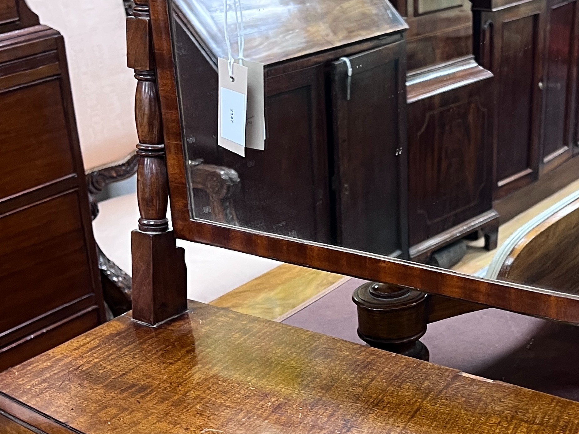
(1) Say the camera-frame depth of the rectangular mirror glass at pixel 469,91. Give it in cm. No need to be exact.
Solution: ~122 centimeters
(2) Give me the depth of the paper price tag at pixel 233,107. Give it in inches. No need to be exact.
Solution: ~51 inches
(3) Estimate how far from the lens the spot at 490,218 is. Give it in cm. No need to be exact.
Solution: ~124 centimeters
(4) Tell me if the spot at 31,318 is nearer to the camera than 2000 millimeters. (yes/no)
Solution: yes
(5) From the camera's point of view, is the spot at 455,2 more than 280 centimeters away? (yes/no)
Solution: no
